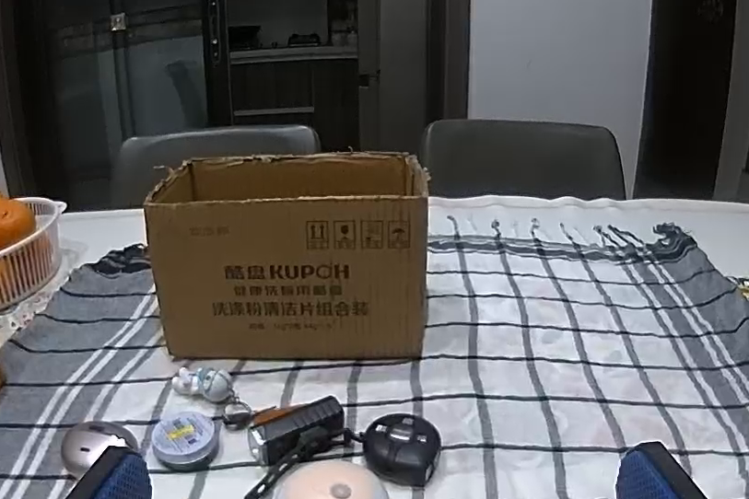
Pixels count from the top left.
Suppose I mirror this picture across its vertical axis. Would the round blue-grey tin at (182,442) then appear on the left or right? right
Could the robot's hand more easily wrap fully around the open brown cardboard box at (291,279) than around the round blue-grey tin at (182,442)? no
